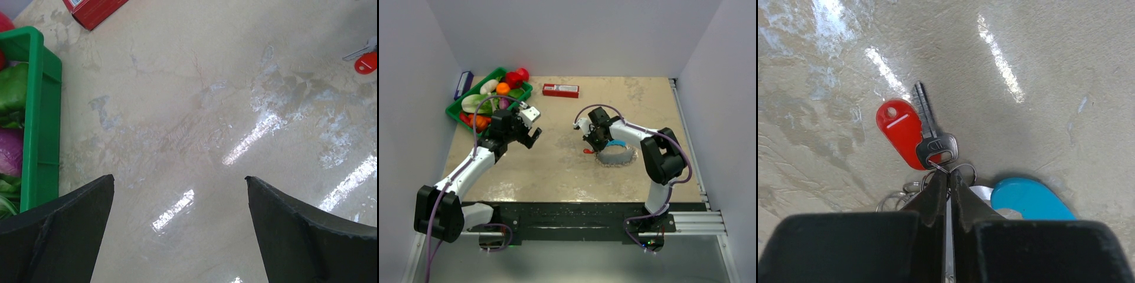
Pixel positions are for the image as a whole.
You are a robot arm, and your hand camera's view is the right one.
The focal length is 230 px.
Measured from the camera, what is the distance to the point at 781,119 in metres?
0.132

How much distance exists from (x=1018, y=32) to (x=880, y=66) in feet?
0.234

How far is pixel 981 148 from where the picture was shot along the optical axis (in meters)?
0.144

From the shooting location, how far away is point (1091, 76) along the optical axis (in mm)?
123

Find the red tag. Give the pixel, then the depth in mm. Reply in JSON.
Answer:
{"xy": [901, 132], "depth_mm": 133}

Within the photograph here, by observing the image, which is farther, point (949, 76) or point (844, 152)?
point (844, 152)

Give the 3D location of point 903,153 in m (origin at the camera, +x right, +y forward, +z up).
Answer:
(-0.029, 0.140, -0.005)

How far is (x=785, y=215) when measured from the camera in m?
0.170

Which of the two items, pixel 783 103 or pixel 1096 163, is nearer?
pixel 783 103

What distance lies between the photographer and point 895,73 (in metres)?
0.121

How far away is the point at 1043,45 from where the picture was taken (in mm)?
115

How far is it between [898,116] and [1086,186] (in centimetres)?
13.6

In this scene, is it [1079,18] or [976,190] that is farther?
[976,190]

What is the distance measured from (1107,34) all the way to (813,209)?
0.212 m

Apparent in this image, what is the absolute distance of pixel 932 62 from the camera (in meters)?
0.118

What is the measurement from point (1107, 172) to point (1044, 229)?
154 millimetres

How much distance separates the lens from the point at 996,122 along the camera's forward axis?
13.6 cm

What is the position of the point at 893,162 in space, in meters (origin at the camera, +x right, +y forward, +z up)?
(-0.037, 0.148, -0.011)
